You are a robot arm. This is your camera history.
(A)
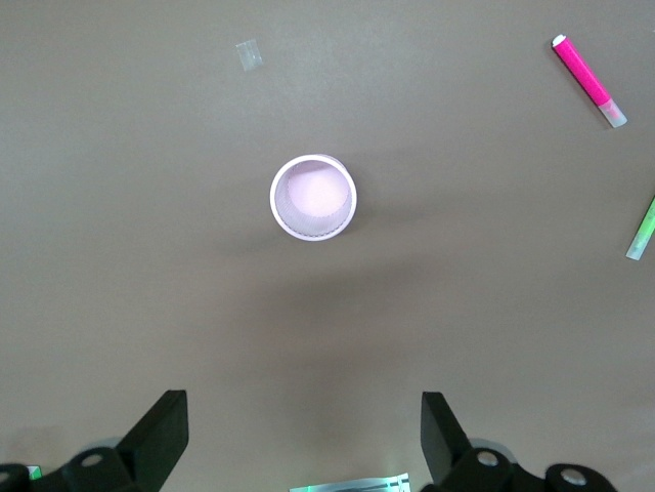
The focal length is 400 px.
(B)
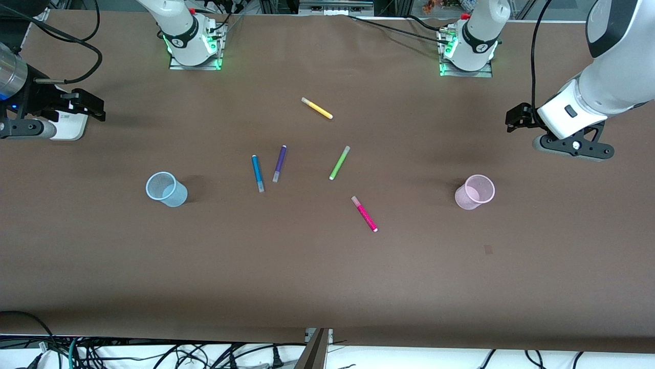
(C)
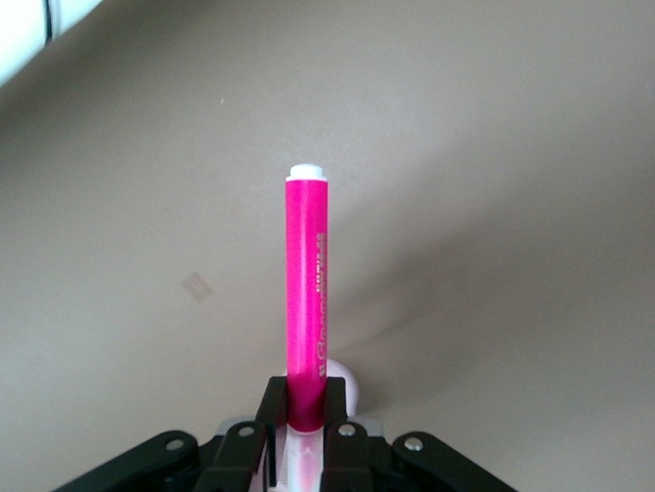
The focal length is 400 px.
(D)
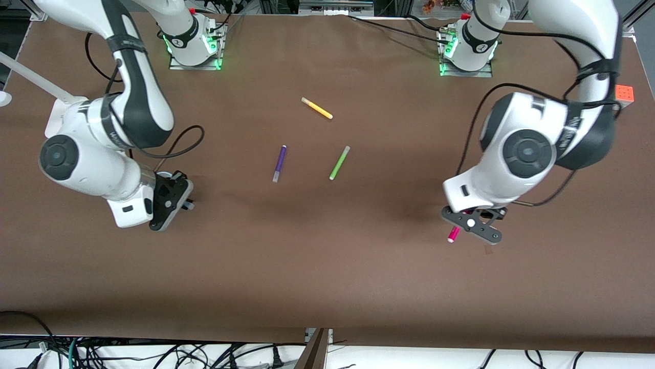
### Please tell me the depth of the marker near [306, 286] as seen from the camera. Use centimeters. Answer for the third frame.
14.1

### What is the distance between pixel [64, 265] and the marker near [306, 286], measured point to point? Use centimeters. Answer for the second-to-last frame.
40.5

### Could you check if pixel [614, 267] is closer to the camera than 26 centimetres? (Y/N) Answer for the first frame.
N

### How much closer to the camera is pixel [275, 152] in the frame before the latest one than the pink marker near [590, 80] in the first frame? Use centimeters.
6.9

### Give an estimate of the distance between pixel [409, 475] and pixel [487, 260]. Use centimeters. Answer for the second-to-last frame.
31.2

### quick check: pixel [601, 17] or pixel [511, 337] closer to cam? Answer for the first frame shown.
pixel [601, 17]

